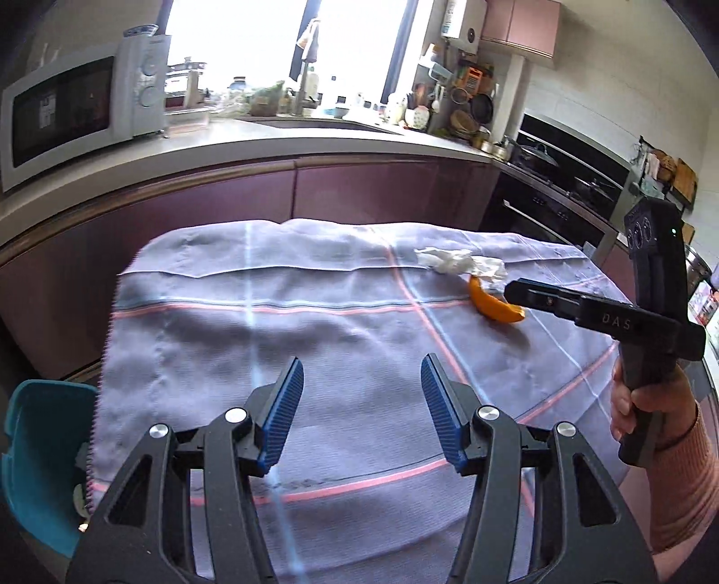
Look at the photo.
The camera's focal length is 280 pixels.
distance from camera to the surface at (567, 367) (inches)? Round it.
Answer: 10 inches
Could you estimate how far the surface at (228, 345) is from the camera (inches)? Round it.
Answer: 7 inches
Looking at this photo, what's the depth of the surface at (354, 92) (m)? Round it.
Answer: 1.13 meters
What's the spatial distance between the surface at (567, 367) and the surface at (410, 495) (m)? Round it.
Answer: 0.25 meters
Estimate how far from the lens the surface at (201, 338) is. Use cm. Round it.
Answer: 18 centimeters
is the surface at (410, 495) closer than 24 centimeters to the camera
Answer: yep
